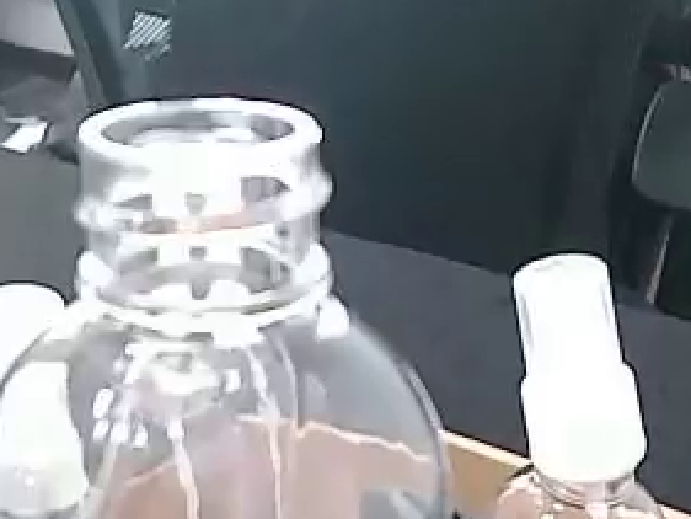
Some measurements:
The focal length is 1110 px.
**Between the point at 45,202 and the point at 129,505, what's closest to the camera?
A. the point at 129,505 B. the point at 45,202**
A.

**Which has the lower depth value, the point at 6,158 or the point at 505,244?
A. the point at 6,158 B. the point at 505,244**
A.

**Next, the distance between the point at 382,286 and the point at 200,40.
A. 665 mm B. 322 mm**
B.

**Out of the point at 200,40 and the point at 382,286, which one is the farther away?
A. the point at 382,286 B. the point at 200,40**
B.

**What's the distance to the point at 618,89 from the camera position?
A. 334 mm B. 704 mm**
B.

